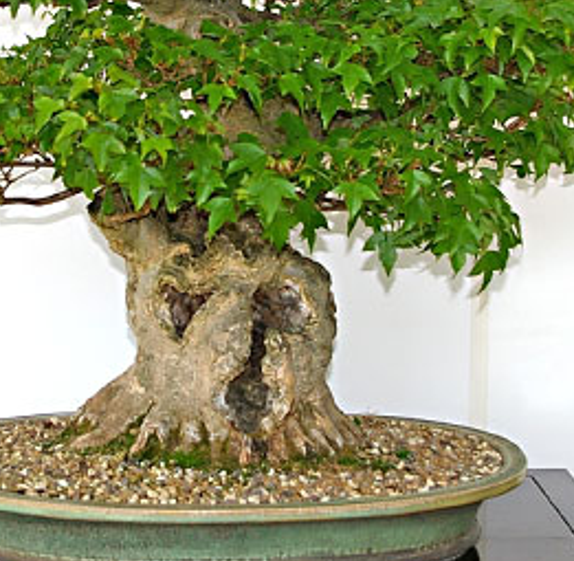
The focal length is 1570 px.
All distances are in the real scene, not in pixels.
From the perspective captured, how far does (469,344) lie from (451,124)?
3.58 ft

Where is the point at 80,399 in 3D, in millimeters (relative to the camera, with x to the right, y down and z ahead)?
(-434, 249, 3306)

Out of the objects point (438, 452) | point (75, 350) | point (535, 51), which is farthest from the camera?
point (75, 350)

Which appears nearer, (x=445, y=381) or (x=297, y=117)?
(x=297, y=117)

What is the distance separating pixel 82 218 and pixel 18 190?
0.49 feet

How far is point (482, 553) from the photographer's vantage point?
7.62 feet

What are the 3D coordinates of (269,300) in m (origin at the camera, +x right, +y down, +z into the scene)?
(-0.03, 0.03, 2.43)

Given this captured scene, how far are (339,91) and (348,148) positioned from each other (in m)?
0.10

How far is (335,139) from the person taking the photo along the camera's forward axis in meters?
2.17

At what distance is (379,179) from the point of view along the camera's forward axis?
6.85 feet

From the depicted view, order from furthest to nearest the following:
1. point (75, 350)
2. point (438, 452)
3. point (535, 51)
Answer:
point (75, 350)
point (438, 452)
point (535, 51)

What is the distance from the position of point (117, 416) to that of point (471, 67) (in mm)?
798

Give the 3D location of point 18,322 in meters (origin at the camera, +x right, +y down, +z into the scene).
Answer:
(-0.56, 0.09, 3.29)

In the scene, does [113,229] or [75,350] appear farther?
[75,350]

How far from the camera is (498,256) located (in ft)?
6.80

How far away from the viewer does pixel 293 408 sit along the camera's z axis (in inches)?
94.7

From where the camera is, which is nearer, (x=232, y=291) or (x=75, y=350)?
(x=232, y=291)

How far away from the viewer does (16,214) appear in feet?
10.8

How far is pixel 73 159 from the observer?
2.01 m

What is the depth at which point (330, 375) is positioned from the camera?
3.33 metres

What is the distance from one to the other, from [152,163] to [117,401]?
0.52m

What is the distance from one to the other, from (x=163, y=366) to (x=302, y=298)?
24 cm

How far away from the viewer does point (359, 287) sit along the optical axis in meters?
3.31
